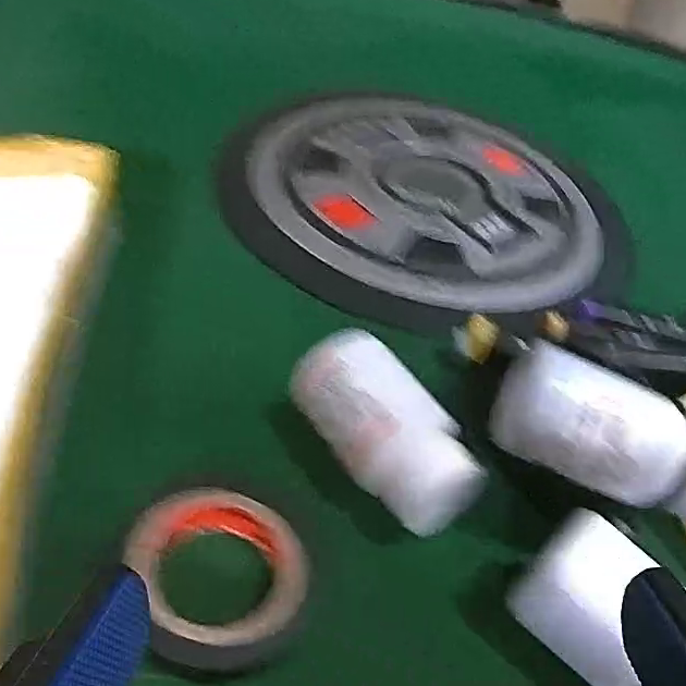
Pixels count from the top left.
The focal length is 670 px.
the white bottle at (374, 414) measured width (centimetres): 3.4
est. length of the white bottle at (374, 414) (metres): 0.069
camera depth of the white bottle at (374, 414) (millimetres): 198
